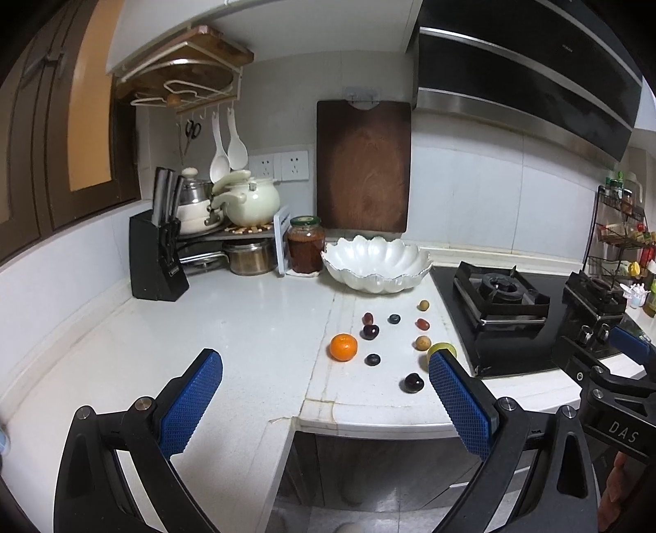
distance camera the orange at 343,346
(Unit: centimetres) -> approximately 38.0 centimetres
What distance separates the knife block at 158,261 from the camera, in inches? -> approximately 20.0 inches
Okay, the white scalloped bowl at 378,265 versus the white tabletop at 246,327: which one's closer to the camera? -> the white tabletop
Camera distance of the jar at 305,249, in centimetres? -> approximately 64.9 centimetres
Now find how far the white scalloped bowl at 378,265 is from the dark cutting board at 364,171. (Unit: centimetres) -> approximately 26.9 centimetres
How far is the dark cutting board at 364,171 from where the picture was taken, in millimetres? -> approximately 657 millimetres
